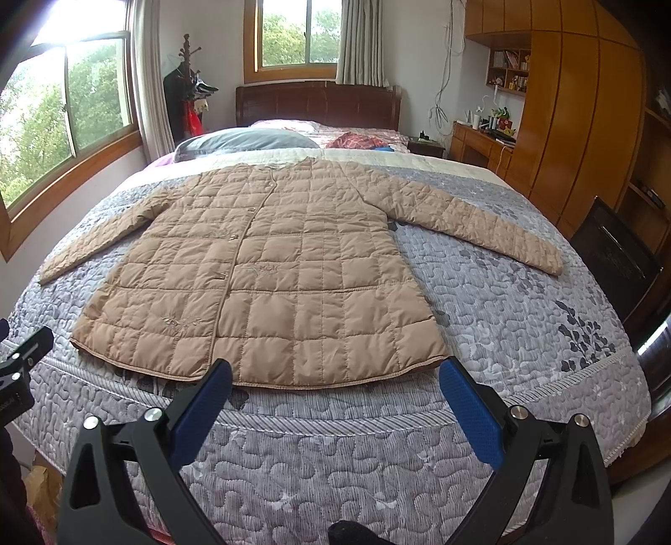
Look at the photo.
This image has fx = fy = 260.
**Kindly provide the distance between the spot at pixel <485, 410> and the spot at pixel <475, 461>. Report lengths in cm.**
18.6 cm

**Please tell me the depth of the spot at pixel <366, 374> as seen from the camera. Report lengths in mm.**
234 mm

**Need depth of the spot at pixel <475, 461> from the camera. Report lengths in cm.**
17.8 cm

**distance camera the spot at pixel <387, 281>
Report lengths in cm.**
31.3 cm

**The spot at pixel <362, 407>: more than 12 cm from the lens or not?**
yes

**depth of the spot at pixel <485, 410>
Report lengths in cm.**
6.9 cm

